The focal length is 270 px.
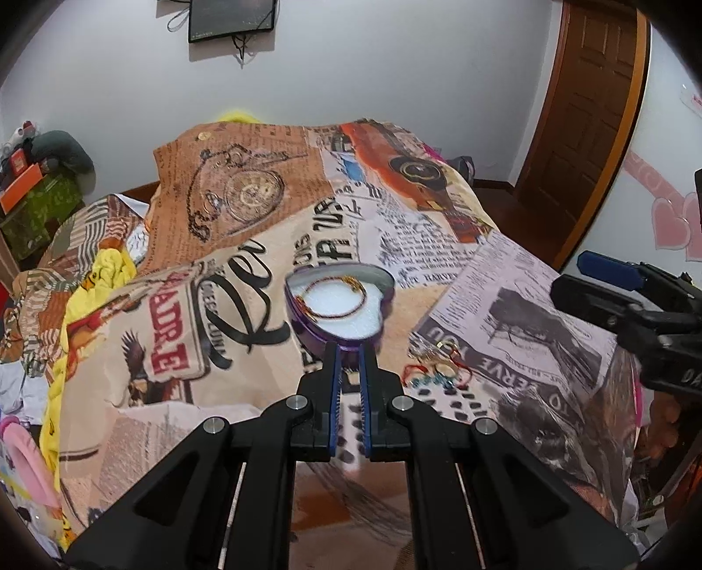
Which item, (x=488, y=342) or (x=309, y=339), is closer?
(x=309, y=339)

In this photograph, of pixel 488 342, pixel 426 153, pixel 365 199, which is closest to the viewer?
pixel 488 342

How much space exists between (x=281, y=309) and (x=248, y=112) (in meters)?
1.285

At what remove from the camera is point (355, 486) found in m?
0.129

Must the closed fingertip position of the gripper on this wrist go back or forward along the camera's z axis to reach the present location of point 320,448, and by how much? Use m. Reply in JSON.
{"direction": "back", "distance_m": 0.065}

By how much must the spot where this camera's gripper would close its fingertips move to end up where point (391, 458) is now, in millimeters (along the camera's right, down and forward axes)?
(12, 16, -65)

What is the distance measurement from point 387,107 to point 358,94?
19.1 centimetres

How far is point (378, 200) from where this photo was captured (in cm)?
45.1

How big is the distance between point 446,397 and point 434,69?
1666 millimetres

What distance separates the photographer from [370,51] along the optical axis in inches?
39.37

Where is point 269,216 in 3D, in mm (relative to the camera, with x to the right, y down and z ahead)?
(-155, -125, 481)

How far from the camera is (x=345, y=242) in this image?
12.60 inches

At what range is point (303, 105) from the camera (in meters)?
1.152

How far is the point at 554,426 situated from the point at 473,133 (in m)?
1.927

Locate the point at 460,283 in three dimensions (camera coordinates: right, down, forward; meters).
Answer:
(0.127, 0.000, 0.299)

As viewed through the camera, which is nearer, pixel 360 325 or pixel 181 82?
pixel 360 325

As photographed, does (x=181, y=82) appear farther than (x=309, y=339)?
Yes

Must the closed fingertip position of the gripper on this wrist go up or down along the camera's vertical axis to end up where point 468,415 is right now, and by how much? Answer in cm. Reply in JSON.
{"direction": "down", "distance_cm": 6.5}

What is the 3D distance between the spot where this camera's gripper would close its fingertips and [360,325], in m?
0.079

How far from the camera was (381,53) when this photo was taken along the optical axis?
3.337 feet

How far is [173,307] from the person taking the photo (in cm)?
23.5

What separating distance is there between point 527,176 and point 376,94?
1370 mm

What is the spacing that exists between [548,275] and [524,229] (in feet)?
5.347

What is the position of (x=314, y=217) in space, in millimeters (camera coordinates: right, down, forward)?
(-51, -89, 357)

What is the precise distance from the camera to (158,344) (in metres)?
0.208

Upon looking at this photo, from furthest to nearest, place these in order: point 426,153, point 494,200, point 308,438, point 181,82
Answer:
1. point 494,200
2. point 181,82
3. point 426,153
4. point 308,438

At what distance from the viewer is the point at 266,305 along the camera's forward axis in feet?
0.898
